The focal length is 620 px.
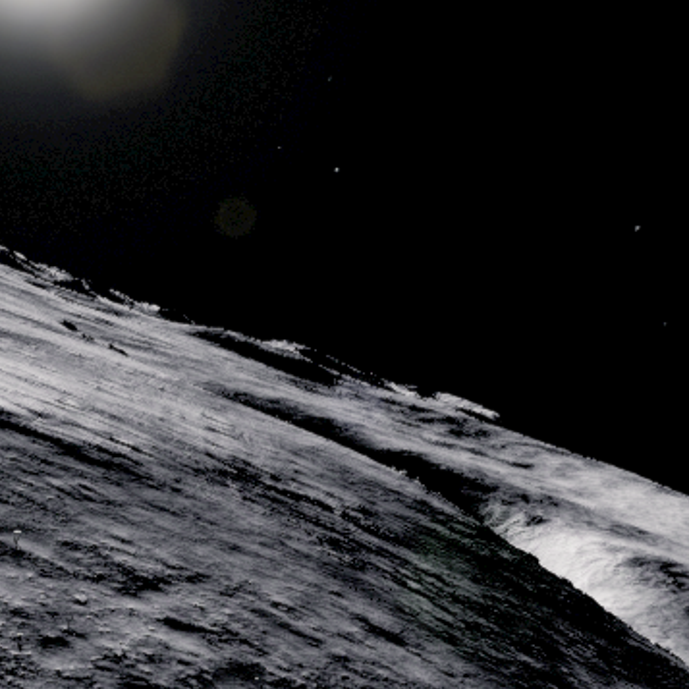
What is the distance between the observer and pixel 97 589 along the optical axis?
926cm

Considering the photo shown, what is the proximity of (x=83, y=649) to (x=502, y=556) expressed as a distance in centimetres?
2681

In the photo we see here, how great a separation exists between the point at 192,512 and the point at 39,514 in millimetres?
4765

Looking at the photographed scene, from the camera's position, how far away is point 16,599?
7.93m

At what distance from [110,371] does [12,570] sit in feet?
87.6

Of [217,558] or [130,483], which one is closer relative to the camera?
[217,558]

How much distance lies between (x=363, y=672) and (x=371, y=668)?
40 centimetres

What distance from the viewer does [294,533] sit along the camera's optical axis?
1774cm

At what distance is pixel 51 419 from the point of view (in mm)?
17185

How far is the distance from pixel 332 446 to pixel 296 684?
2998cm

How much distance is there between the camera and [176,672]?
8.18 meters

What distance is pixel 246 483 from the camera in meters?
20.6

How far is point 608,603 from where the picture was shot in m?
84.3

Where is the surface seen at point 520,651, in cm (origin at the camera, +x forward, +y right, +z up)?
(1874, 482, -861)

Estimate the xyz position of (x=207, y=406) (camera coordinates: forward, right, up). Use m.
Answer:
(34.86, -7.94, -3.48)

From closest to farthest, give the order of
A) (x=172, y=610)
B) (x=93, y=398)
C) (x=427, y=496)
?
(x=172, y=610), (x=93, y=398), (x=427, y=496)

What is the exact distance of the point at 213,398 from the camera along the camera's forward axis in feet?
134

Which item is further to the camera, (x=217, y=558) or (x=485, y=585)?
(x=485, y=585)

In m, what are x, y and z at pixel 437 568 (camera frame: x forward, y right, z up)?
(22.81, 3.11, -7.82)

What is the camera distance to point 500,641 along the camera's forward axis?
60.9 ft

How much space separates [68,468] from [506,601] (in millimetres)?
16889

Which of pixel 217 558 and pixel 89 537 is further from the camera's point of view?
pixel 217 558

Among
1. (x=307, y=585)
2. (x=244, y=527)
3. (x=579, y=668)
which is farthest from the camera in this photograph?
(x=579, y=668)
